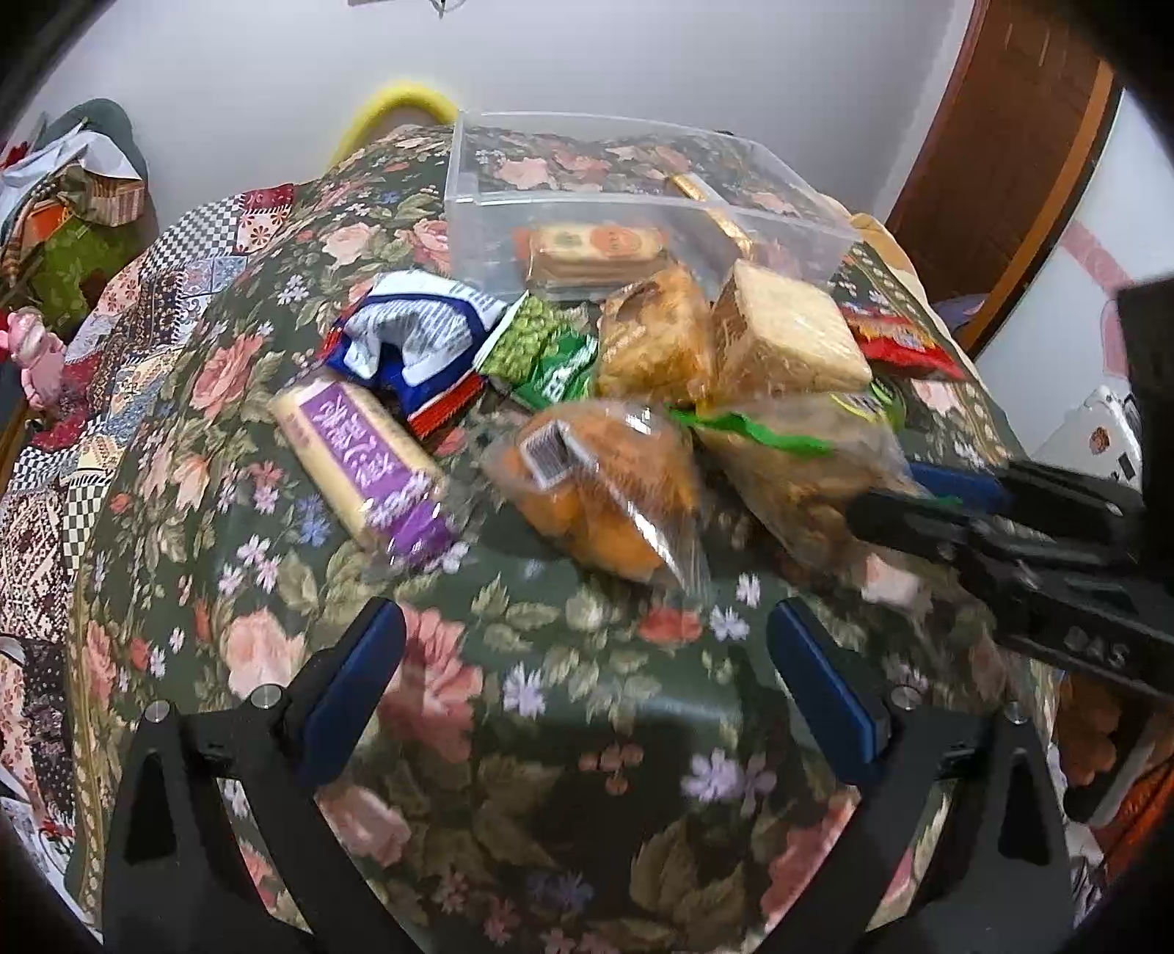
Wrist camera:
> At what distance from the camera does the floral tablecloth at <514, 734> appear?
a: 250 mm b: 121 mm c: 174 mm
b
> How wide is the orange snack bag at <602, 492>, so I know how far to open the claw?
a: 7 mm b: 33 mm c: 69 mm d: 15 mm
c
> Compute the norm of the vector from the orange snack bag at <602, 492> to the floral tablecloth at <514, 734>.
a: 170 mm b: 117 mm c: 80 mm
c
